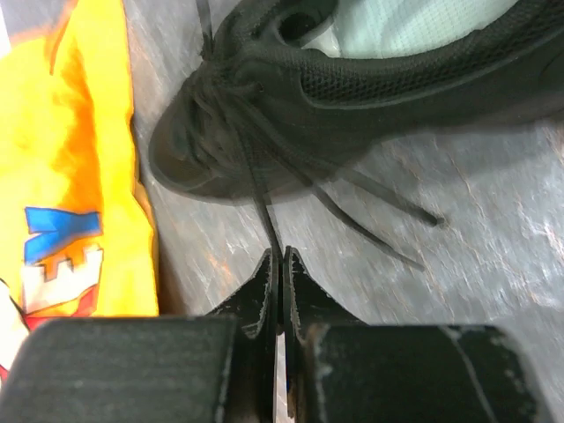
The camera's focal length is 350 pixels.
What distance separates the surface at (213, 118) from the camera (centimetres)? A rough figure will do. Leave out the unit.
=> 14
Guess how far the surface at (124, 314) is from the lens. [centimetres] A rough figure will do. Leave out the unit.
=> 29
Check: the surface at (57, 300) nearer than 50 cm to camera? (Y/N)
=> Y.
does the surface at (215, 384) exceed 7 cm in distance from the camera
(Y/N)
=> N.
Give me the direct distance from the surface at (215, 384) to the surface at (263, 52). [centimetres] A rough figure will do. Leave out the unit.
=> 10
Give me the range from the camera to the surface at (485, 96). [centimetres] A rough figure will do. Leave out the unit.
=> 10
